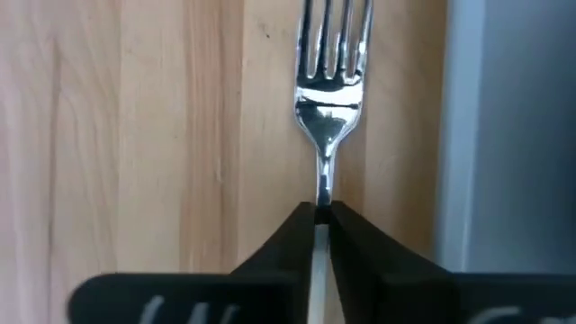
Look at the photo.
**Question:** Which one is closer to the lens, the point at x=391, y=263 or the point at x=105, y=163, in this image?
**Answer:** the point at x=391, y=263

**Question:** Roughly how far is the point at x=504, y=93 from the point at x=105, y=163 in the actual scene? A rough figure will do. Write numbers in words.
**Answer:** one hundred fifty millimetres

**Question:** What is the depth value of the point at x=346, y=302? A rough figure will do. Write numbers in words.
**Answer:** eighty-one millimetres

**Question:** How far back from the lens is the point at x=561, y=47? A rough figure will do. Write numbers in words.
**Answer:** ninety-eight millimetres

